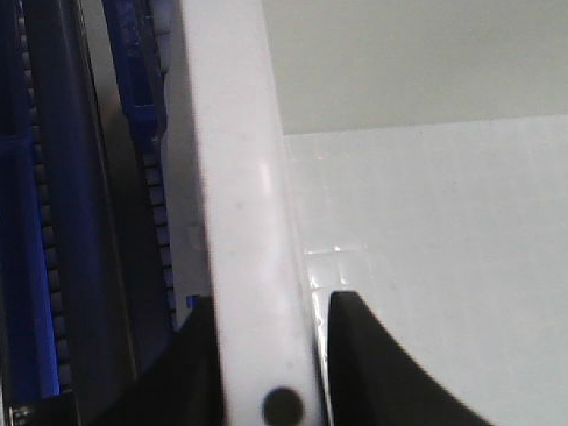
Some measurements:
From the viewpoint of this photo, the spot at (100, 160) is 37.7 cm away.
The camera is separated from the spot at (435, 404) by 7.8 cm.
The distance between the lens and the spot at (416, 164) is 34.5 cm.
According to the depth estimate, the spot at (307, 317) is 9.2 cm from the camera.
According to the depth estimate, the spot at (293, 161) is 33.4 cm from the camera.
